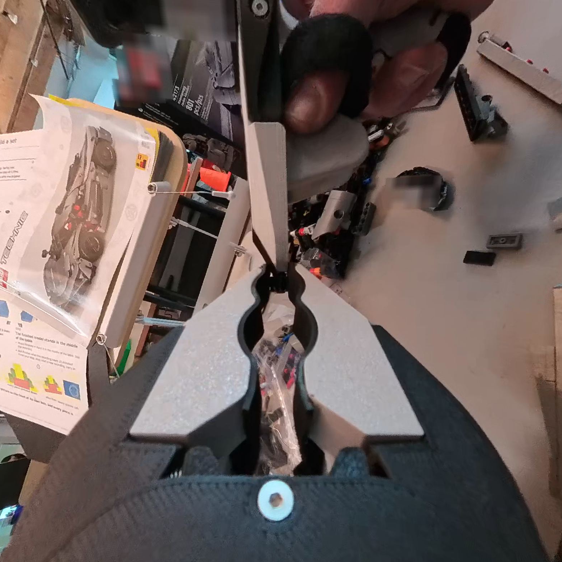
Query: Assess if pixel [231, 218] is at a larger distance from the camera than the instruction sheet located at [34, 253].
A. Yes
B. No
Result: A
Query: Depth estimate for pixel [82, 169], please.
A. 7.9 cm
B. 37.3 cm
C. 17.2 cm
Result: B
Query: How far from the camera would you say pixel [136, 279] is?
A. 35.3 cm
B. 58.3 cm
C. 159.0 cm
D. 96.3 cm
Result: A
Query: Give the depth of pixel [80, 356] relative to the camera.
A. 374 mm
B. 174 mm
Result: A
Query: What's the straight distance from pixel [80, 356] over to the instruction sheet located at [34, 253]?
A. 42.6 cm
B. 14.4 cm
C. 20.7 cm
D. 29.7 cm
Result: B
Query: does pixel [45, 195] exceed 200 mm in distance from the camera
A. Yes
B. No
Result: A
